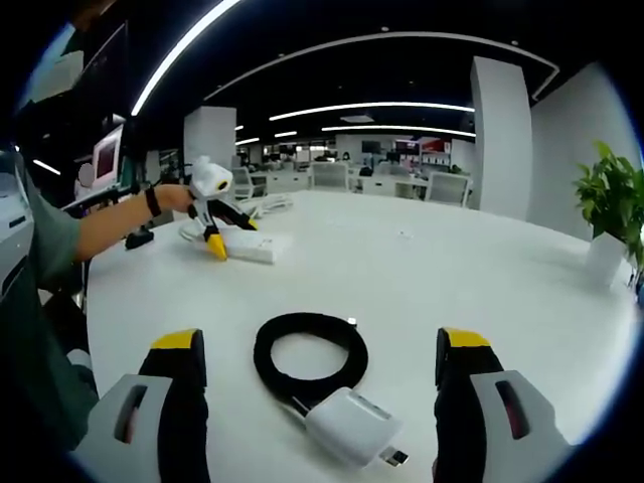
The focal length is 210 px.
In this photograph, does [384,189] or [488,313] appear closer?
[488,313]

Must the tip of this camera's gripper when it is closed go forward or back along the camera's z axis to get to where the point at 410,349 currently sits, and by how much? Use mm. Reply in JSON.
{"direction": "forward", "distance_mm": 47}

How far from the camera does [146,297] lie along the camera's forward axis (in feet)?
0.738

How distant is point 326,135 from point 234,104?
8.023 ft

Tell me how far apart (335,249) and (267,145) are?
18.352 ft

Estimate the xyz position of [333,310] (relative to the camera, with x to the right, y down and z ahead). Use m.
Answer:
(0.015, 0.081, 0.242)

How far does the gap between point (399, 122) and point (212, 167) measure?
17.575 feet

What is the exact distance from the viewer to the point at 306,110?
4397mm

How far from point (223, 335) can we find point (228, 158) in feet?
16.998

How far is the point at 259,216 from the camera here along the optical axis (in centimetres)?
62.9

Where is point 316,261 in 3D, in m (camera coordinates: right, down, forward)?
(-0.008, 0.035, 0.375)

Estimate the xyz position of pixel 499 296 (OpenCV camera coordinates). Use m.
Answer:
(0.287, 0.088, 0.243)

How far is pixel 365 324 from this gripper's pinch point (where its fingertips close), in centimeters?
10.3

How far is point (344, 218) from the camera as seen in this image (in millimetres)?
620

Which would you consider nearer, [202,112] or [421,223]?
[421,223]

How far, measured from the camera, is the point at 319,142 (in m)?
4.943

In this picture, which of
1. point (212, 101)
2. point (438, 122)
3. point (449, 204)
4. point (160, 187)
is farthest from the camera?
point (438, 122)

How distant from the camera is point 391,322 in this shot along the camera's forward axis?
218 mm

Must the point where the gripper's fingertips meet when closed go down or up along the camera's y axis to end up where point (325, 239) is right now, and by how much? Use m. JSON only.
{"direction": "up", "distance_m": 0.059}

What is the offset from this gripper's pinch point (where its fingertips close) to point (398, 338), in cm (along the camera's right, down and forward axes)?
(6.8, 4.4, 6.4)

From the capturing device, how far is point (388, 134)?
462.8 centimetres

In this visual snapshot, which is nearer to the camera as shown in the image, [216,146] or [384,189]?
[384,189]

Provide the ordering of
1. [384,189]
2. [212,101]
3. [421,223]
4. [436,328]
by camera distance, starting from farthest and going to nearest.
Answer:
[212,101]
[384,189]
[421,223]
[436,328]

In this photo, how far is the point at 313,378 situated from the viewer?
14.6cm

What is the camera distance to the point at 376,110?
423.2cm

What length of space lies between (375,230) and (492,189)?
2605 millimetres

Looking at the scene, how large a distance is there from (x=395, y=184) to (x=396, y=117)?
332.0 cm
